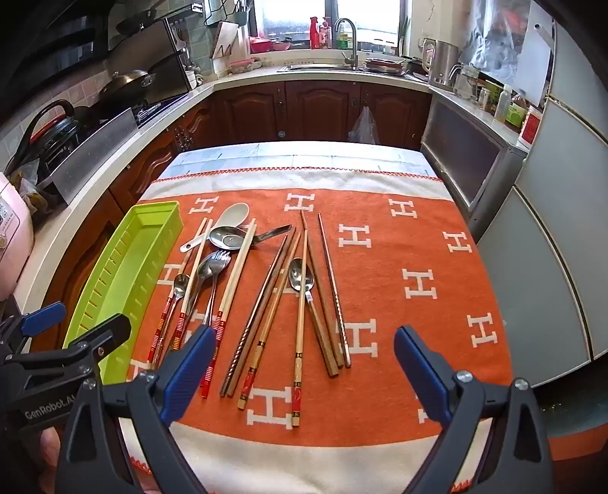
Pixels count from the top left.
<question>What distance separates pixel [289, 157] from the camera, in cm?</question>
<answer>46.9 cm.</answer>
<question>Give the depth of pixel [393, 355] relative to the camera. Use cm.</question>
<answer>22.3 cm from the camera.</answer>
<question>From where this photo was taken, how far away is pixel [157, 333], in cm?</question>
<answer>23.7 cm from the camera.</answer>
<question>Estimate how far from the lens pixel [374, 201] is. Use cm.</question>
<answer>It's about 37.1 cm away.</answer>
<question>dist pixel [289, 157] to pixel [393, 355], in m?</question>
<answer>It comes to 0.428 m.</answer>
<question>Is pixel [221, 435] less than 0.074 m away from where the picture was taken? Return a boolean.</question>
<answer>false</answer>
